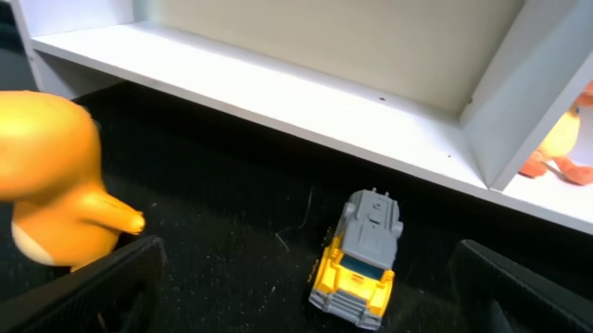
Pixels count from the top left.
Tell me the distance from the viewpoint to the point at 560,41. I need it in m.
0.248 meters.
Quick one: depth of the point at 211,82 (m)?
0.343 meters.
Work out how far the point at 205,38 is from the camera's viewpoint. I need it in m.
0.483 meters.
Please verify whether the lens is less than 0.5 meters from the point at 202,224.
Yes.
the point at 473,109 vs the point at 227,218, which is further away
The point at 473,109.
Tell me the distance between the point at 211,82 and the point at 560,41. I need it in m.
0.328 meters.
Determine the distance from the point at 227,218 to the point at 473,109. I need it in m.
0.328 meters.
